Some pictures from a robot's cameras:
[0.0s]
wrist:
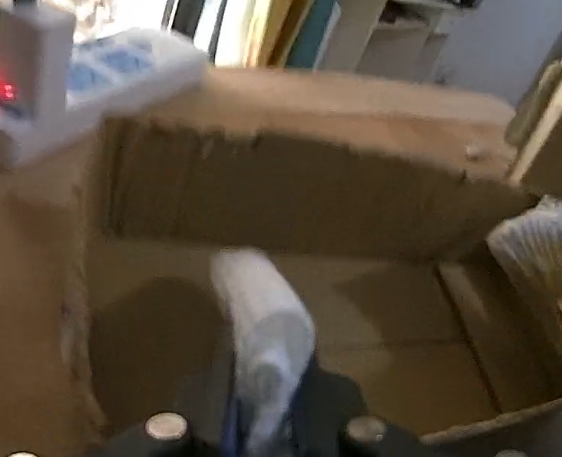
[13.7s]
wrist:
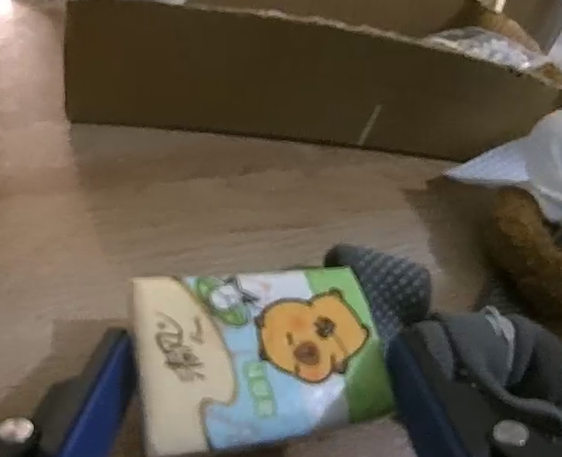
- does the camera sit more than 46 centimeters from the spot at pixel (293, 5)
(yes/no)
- No
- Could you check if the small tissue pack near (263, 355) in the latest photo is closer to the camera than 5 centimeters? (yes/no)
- No
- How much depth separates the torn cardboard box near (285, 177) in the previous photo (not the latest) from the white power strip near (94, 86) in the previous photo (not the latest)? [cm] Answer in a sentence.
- It's 5.0 centimeters deeper.
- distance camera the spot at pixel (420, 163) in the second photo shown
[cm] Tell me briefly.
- Close to 24.5 centimeters.
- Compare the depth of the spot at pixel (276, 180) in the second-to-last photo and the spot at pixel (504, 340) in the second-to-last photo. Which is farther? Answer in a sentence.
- The more distant is the spot at pixel (504, 340) in the second-to-last photo.
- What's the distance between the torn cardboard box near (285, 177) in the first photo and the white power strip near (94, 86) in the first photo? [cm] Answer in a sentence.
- My estimate is 13.9 centimeters.
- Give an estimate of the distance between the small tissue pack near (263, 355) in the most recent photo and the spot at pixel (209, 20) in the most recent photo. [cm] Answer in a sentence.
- That's roughly 12.4 centimeters.
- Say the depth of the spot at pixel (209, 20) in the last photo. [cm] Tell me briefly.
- 16.5 centimeters or so.
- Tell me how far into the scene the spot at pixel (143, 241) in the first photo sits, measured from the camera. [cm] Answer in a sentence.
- The depth is 21.0 centimeters.
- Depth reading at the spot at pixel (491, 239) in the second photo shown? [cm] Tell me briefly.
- About 19.2 centimeters.
